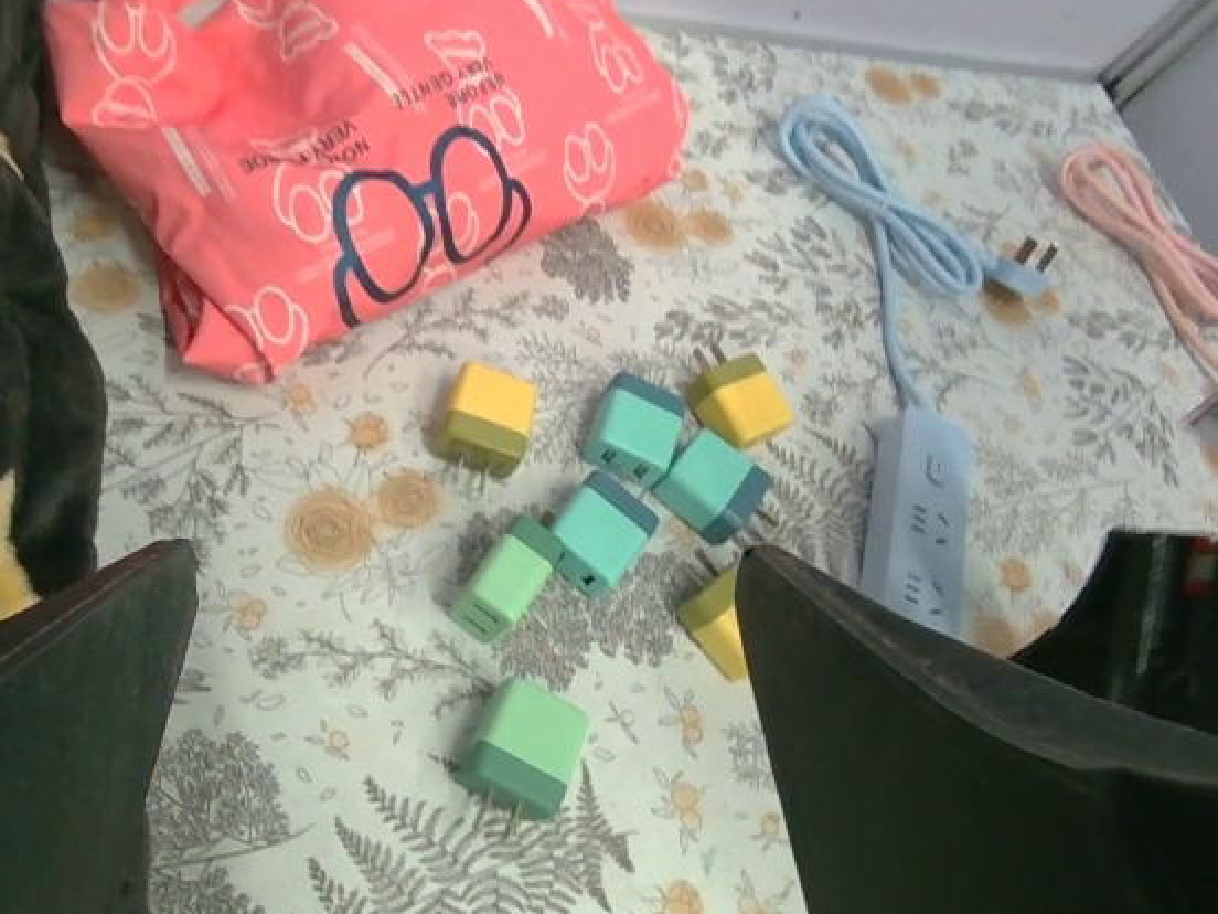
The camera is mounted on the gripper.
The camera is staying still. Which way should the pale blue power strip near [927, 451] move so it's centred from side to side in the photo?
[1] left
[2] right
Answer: 1
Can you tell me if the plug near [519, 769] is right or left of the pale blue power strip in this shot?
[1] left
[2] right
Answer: 1
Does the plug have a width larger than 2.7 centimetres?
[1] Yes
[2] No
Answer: 1
